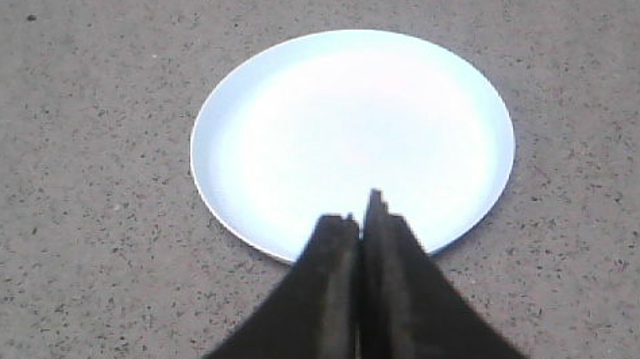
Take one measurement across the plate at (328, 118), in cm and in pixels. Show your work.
Real size ≈ 18.4 cm
Edge pixels: (191, 154), (512, 132)
Size in pixels = √((512 − 191)² + (154 − 132)²) = 322 px
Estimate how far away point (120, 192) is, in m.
0.382
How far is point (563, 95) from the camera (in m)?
0.427
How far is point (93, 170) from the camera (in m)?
0.394
